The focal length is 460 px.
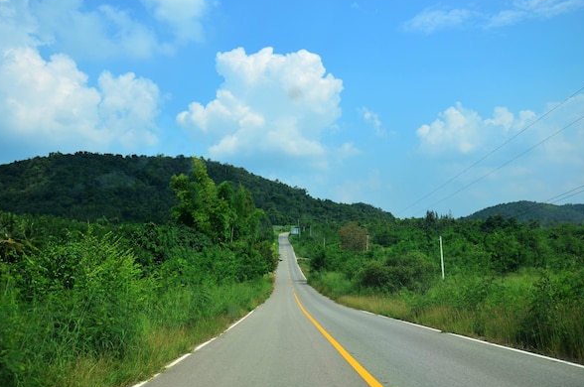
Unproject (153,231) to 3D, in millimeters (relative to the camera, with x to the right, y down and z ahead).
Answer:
(-8377, 2313, 27440)

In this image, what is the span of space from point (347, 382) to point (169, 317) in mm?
8538

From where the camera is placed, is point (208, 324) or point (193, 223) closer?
point (208, 324)

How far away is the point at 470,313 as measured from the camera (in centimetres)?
1639

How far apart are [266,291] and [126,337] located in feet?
174

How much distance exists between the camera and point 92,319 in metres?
8.67

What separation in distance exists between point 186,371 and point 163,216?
54.6m

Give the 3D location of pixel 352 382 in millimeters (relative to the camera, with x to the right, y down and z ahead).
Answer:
(986, 3109, 7502)

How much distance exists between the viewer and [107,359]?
8.38 m

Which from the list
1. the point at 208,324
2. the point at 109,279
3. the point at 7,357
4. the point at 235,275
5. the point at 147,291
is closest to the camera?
the point at 7,357

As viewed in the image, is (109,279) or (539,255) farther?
(539,255)

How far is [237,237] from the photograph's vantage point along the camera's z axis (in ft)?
205

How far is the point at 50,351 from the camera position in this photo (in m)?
7.13

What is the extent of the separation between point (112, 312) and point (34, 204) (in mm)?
67109

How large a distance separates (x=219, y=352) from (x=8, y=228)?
22.0m

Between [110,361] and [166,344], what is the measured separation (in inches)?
115

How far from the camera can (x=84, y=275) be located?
991 cm

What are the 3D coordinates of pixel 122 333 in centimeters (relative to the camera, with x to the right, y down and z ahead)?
(-332, 276, 891)

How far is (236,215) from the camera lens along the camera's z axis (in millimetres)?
55520

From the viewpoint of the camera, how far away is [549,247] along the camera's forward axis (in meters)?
58.4

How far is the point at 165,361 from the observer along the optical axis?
989 centimetres

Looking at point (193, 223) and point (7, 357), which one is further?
point (193, 223)

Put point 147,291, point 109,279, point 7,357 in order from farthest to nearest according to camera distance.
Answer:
point 147,291 > point 109,279 > point 7,357
